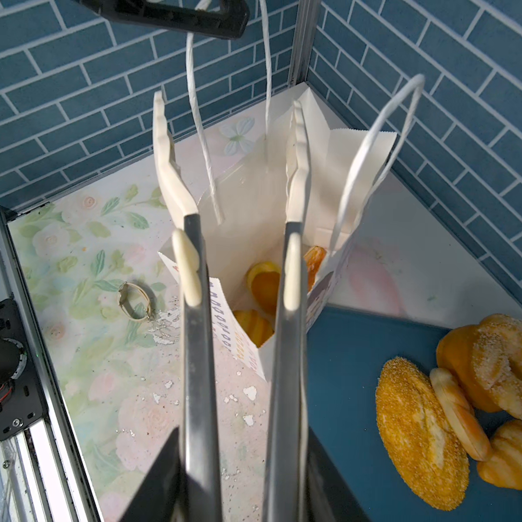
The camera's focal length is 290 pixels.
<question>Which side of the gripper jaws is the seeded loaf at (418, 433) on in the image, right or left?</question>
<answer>right</answer>
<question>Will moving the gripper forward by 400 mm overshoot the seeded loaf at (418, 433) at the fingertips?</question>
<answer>Yes</answer>
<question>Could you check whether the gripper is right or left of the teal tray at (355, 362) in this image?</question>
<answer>left</answer>
